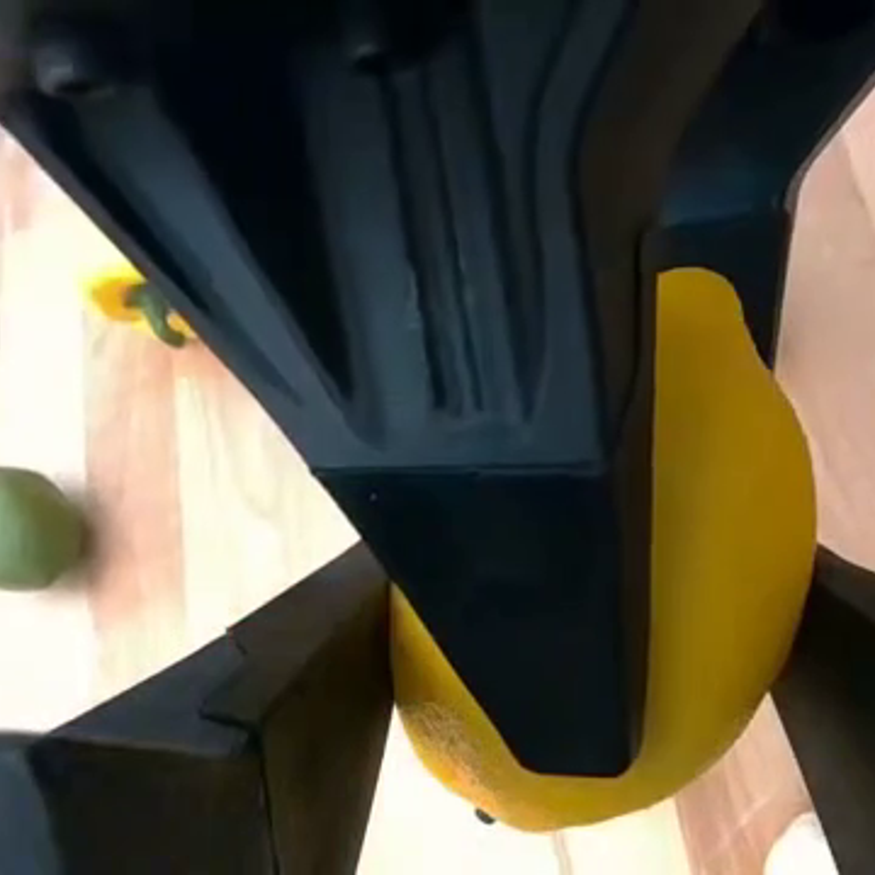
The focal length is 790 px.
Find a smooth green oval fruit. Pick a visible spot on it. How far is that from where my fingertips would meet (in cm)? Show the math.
Where the fingertips would meet: at (580, 583), depth ≈ 11.0 cm
Smooth green oval fruit: at (10, 518), depth ≈ 32.5 cm
Forward = object depth − fingertip depth = 32.5 − 11.0 = 21.5 cm
Right of the fingertips ≈ -21.7 cm
Down from the fingertips ≈ 1.1 cm
Straight-line distance = √(forward² + right² + down²) = √(21.5² + (-21.7)² + 1.1²) = 30.6 cm
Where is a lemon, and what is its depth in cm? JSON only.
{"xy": [730, 448], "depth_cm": 7.8}
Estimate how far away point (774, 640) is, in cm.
8.3
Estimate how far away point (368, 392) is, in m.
0.062
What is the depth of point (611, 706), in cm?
7.1
